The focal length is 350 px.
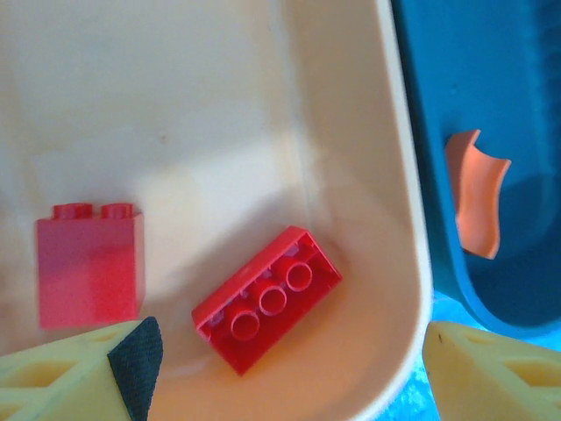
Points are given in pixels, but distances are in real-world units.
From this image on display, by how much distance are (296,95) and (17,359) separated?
14.5 centimetres

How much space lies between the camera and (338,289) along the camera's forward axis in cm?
17.1

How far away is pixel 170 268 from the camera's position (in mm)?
156

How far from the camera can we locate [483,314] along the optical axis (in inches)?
5.47

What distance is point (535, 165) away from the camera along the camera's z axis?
22.8 cm

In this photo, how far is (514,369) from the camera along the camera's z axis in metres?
0.07

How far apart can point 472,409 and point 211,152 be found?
134mm

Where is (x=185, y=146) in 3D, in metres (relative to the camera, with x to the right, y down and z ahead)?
(-0.045, -0.029, 0.156)

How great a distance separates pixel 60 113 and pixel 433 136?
14.7 cm

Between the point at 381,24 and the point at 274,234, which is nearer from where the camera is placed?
the point at 381,24

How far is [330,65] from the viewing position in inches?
5.81

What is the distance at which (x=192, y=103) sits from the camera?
15.6 cm

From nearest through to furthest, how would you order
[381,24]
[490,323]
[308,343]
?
1. [381,24]
2. [490,323]
3. [308,343]

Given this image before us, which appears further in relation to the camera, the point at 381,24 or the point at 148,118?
the point at 148,118

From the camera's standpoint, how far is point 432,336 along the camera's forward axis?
8.8cm

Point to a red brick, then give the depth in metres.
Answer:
(267, 298), 0.154 metres

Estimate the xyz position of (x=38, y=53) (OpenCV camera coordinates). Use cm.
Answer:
(-9.8, -6.2, 13.5)

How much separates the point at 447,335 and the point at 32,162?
6.19 inches
